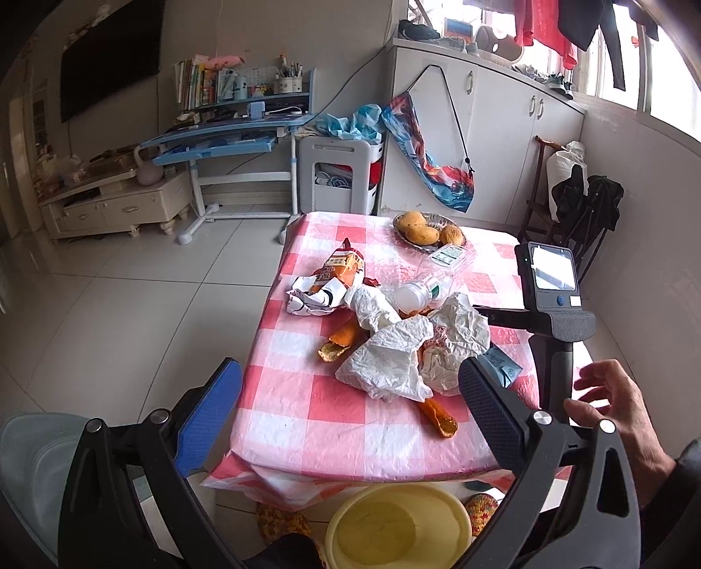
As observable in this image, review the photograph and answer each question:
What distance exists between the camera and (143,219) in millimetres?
1177

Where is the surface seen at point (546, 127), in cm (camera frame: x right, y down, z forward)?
(107.7, -85.8, 98.6)

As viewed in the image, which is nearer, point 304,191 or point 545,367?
point 545,367

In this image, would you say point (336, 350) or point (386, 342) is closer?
point (386, 342)

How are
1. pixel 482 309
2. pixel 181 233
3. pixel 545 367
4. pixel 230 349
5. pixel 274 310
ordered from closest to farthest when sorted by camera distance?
pixel 545 367 < pixel 482 309 < pixel 274 310 < pixel 230 349 < pixel 181 233

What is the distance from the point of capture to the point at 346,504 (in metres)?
0.289

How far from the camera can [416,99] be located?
3.254ft

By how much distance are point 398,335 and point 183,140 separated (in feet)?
4.099

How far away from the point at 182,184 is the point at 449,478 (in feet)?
5.461

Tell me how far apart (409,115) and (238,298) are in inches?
41.93

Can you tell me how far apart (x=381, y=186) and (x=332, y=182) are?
24.5 cm

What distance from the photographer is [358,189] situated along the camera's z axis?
3.985 ft

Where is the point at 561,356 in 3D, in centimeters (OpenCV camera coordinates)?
(22.3, 7.6, 21.0)

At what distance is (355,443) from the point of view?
0.220m

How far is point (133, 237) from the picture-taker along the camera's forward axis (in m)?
1.250

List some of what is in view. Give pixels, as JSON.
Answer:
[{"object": "yellow basin", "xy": [399, 525]}]

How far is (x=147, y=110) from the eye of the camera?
1.069 metres

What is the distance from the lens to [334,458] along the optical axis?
0.206 metres
